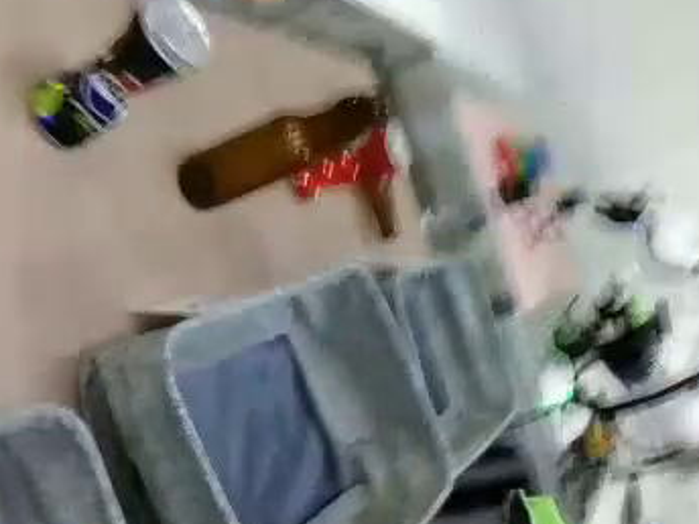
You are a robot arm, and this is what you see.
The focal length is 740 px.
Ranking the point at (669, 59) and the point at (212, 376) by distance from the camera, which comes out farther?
The point at (669, 59), it's more distant.
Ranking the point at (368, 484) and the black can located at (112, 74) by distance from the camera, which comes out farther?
The point at (368, 484), it's more distant.
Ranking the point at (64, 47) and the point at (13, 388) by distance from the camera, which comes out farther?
The point at (64, 47), it's more distant.
